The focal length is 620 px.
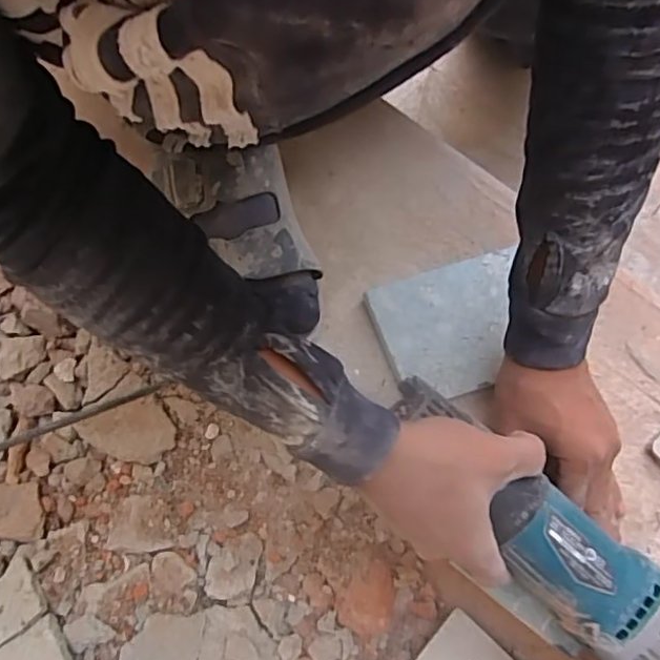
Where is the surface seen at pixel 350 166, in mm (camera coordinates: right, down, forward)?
(16, -139, 543)

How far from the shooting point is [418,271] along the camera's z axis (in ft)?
1.69

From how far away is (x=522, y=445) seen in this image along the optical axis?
362 mm

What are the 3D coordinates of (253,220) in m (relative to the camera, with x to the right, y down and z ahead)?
(-0.056, -0.079, 0.453)

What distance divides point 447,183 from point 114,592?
42.1 cm

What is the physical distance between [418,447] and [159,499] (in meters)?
0.25

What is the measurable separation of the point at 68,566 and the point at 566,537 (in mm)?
343

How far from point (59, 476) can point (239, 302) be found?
0.27 m

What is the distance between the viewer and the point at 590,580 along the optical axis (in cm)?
36.2

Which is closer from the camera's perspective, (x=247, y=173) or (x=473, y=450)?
(x=473, y=450)

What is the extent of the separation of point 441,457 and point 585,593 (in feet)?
0.41

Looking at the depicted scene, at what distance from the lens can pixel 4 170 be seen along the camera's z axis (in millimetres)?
243

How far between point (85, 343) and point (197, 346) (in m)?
0.26

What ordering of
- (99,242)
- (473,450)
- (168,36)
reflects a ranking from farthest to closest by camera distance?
(473,450), (99,242), (168,36)

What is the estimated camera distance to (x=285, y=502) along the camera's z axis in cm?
49.3

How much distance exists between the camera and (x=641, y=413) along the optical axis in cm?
49.0

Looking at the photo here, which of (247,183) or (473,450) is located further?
(247,183)

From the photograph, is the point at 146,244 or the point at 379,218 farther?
the point at 379,218

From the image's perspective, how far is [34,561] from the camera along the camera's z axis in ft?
1.44

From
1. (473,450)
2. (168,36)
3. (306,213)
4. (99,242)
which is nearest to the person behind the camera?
(168,36)

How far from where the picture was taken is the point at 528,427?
1.361 ft

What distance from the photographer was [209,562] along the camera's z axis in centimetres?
46.8

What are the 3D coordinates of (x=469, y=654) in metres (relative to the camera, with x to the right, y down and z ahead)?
(0.100, 0.235, 0.447)
